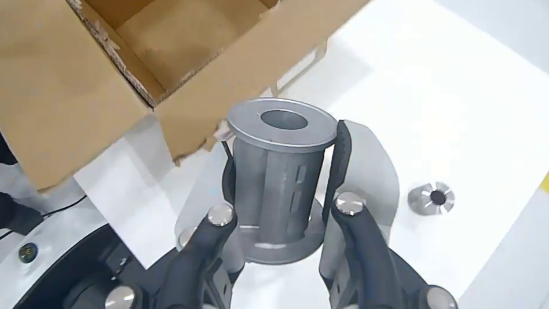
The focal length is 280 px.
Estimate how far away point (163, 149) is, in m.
0.423
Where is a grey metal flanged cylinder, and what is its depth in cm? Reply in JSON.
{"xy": [281, 142], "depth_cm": 9.9}
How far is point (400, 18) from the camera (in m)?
0.451
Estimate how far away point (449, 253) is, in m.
0.348
